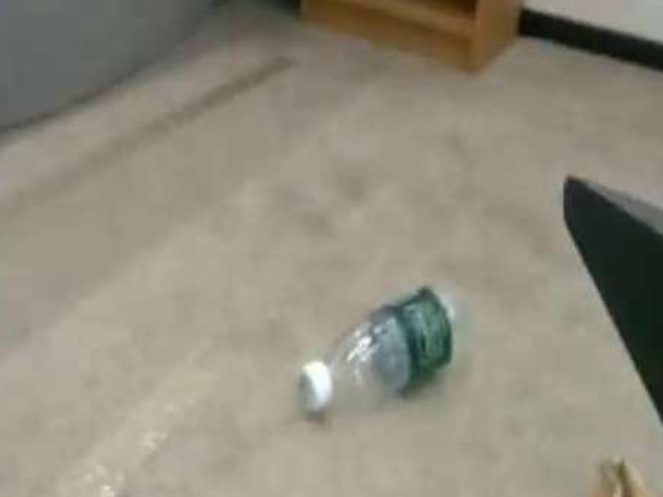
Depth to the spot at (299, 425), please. 0.663 m
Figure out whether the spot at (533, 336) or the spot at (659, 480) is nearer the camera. the spot at (659, 480)
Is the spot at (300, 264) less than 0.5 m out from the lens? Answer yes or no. no
